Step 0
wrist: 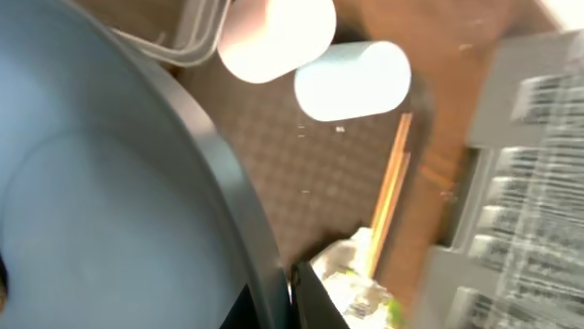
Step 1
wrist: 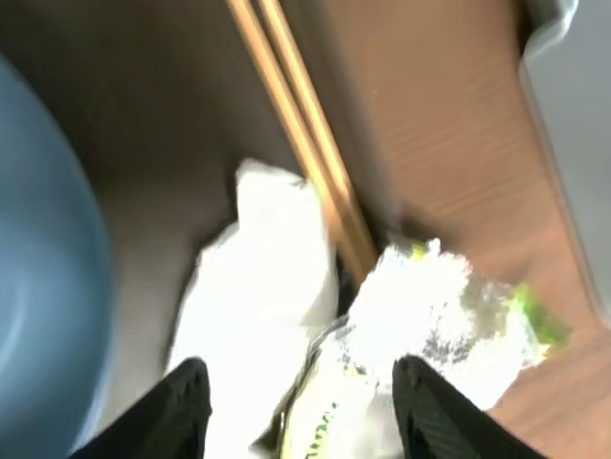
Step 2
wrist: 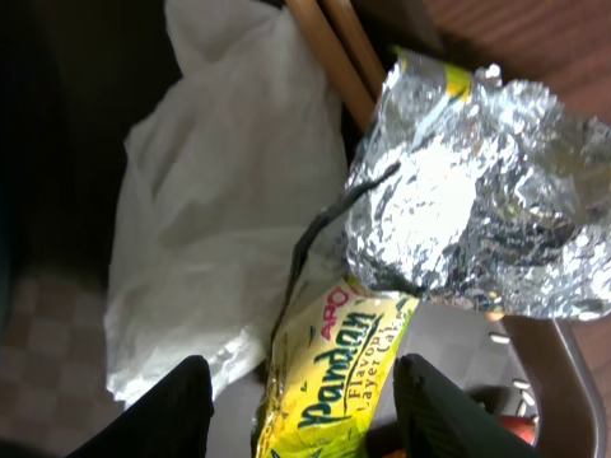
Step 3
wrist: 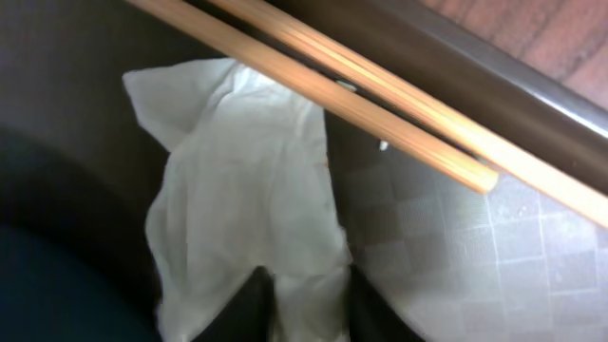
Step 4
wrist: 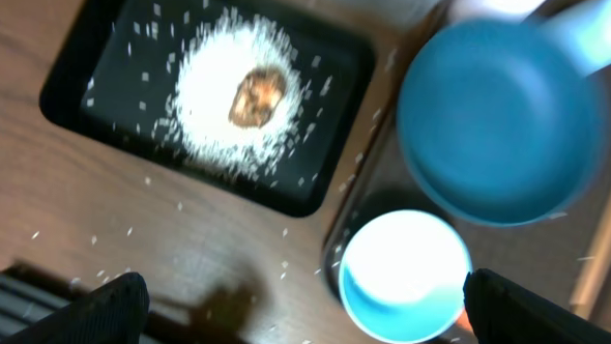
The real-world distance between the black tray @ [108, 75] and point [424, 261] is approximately 0.38 m.
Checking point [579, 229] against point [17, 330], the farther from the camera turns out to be point [579, 229].
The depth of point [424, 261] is 0.35 m.
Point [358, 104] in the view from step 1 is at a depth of 0.19 m.
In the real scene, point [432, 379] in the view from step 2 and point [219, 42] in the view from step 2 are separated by 0.10 m, point to point.
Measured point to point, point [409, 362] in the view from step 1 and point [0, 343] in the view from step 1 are 0.16 m apart.
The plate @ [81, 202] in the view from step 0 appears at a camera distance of 0.14 m.
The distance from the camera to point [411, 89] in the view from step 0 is 0.40 m.
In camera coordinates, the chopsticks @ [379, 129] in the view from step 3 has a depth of 0.08 m.
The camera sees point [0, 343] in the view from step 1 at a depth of 0.16 m.
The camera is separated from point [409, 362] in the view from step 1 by 0.09 m.
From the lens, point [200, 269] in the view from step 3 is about 0.09 m away.
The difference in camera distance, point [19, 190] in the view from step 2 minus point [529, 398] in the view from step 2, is -0.02 m.
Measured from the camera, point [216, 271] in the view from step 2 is 0.11 m away.
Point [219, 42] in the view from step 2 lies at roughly 0.12 m from the camera.
